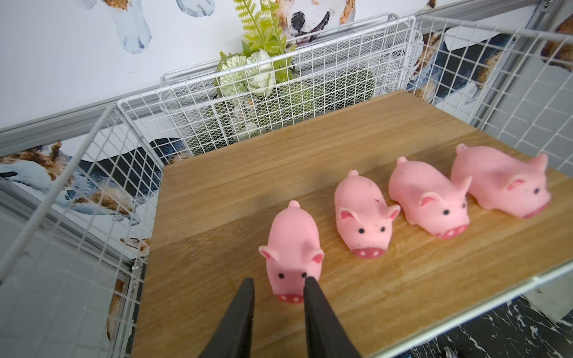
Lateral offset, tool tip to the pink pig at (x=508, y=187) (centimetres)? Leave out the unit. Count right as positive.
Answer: 12.7
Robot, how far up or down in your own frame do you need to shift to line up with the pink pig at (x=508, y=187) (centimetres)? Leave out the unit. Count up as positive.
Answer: 3.2
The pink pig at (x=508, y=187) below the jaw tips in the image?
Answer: no
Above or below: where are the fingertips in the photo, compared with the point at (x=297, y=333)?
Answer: above
